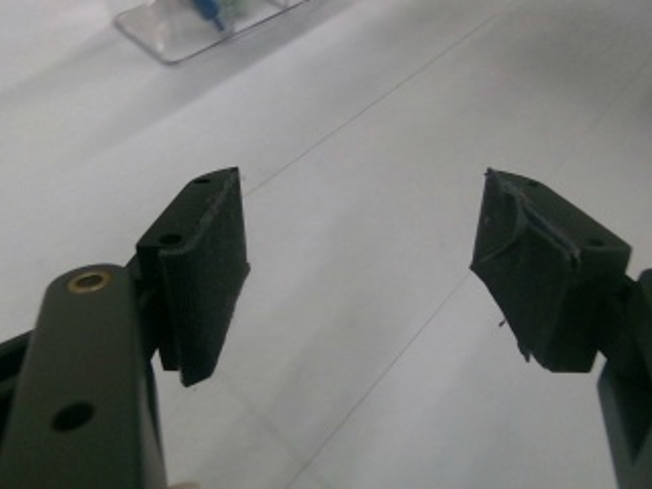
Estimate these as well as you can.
**Question:** How much distance separates the camera from the point at [168, 37]? No need to be exact. Use a full sentence.
**Answer:** Seen from the camera, the point at [168, 37] lies at a depth of 24 centimetres.

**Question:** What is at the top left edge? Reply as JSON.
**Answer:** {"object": "clear container"}

**Question:** Along the viewing direction, how far away is the spot at pixel [536, 276]? No need to be exact. Use a full sentence.
**Answer:** The image puts the spot at pixel [536, 276] at a depth of 9 centimetres.

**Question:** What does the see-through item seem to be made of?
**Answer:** Clear plastic

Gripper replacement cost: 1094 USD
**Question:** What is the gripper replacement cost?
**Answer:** 1094 USD

**Question:** Compute the depth of the spot at pixel [481, 123] in camera coordinates. No need to be exact. Use a full sentence.
**Answer:** The distance from the camera to the spot at pixel [481, 123] is 23 centimetres.

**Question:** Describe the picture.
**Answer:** Two black gripper fingers are held open above a pale surface with thin lines, with part of a clear container holding something blue and green near the top.

